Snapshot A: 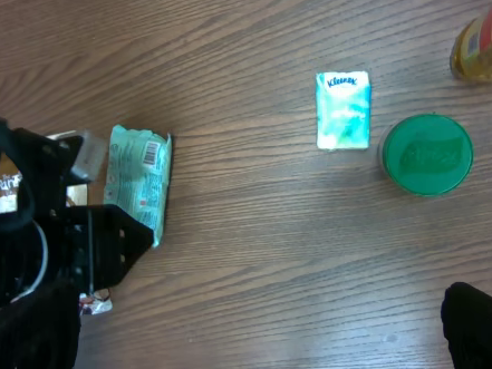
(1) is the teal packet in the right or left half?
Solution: Right
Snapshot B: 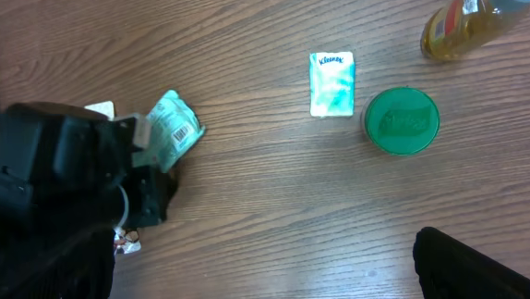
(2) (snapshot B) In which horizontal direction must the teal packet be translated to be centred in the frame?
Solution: Right
